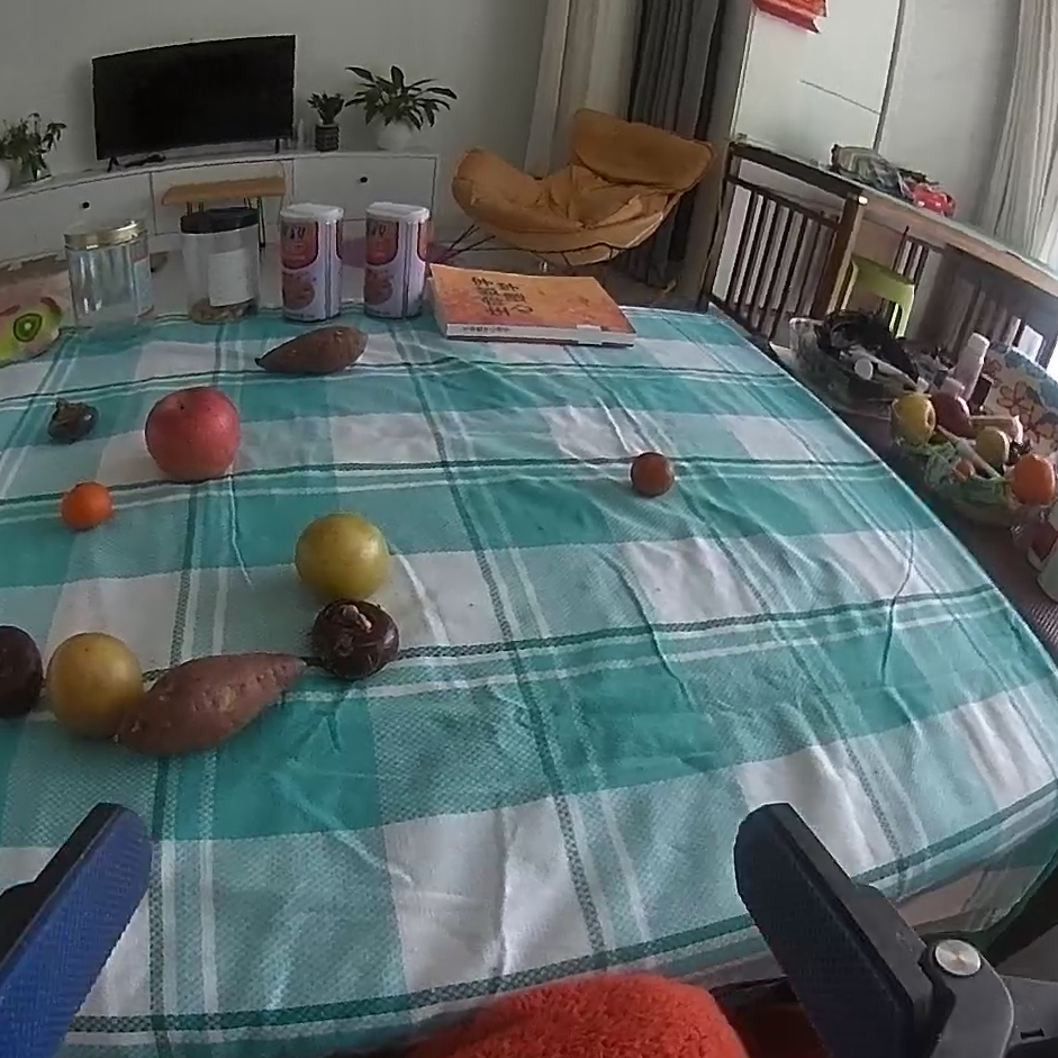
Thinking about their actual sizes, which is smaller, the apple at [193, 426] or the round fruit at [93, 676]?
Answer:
round fruit
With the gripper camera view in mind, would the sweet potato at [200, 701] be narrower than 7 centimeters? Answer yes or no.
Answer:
Yes.
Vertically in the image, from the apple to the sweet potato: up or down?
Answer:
down
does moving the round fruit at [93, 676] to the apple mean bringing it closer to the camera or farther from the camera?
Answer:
farther
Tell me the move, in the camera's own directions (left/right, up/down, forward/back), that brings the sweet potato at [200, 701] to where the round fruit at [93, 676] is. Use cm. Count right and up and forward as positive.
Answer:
(-5.2, 0.9, -0.2)
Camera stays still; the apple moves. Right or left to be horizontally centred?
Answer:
right
